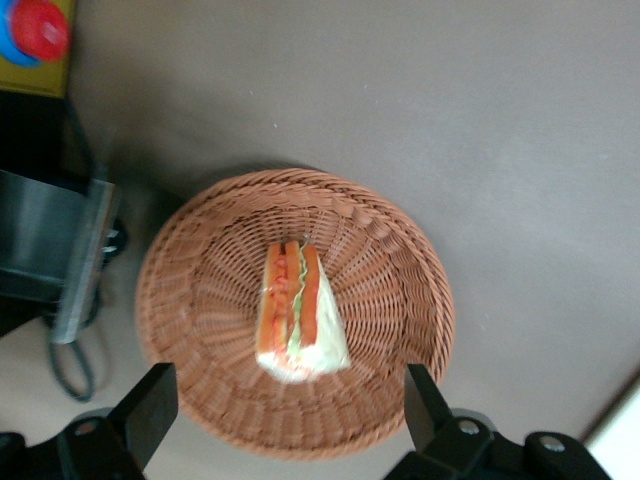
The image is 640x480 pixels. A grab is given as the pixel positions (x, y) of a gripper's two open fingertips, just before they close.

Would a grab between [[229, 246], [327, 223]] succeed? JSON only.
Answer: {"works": false, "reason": "misses"}

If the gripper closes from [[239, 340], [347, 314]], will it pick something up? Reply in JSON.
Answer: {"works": true}

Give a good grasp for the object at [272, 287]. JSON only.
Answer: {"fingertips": [[241, 334], [350, 341]]}

